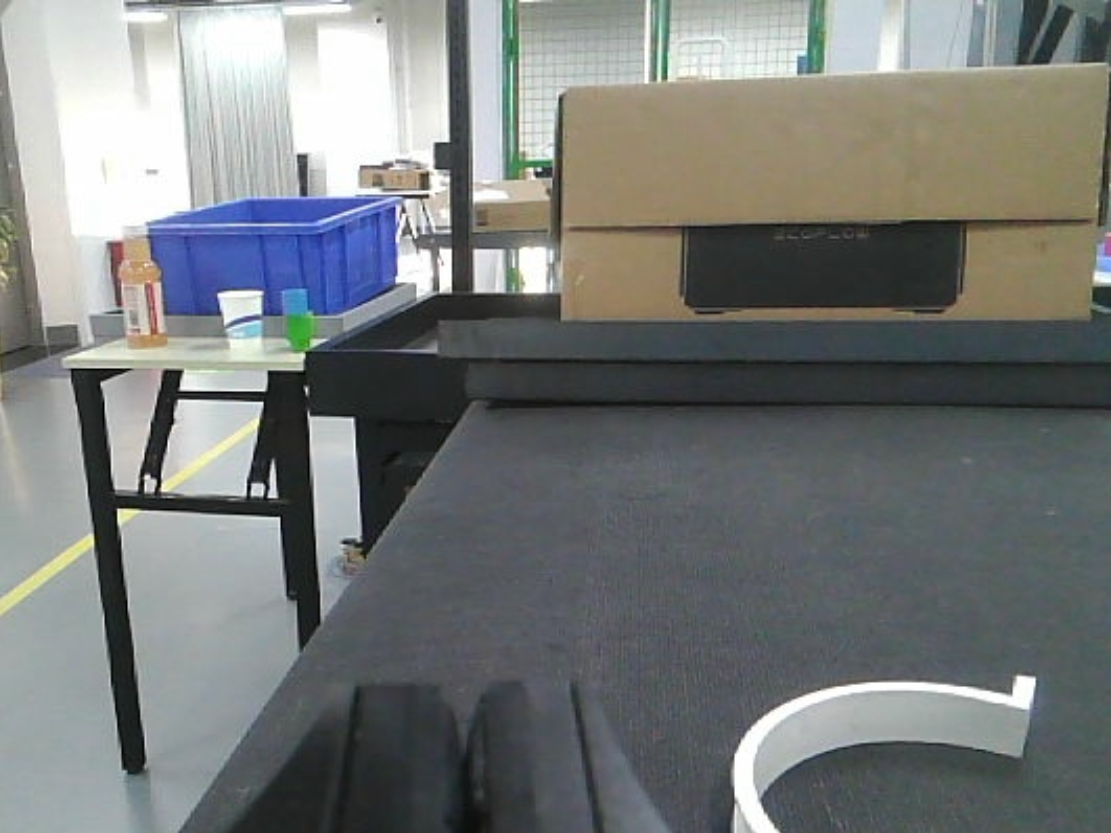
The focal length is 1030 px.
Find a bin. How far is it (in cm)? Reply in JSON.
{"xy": [270, 252], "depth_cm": 169.4}
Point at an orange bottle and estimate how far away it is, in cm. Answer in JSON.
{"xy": [139, 291], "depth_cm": 166.6}
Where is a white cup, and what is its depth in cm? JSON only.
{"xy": [239, 312], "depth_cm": 162.8}
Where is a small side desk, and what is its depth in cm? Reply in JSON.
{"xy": [195, 356], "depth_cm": 160.7}
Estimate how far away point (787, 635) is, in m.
0.52
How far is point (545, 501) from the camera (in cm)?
74.7
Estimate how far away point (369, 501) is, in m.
1.64
